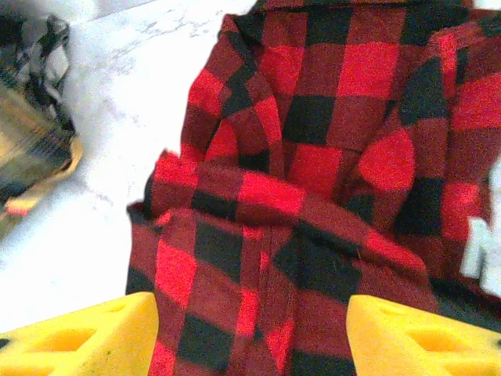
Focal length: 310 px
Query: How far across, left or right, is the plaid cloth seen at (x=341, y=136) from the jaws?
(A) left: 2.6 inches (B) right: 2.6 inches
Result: (B)
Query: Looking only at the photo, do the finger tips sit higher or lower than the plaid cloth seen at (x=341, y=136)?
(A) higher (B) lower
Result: (B)
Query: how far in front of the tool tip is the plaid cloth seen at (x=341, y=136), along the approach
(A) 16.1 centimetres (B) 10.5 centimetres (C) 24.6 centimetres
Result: (A)
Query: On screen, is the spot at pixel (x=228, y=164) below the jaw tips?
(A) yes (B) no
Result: (B)
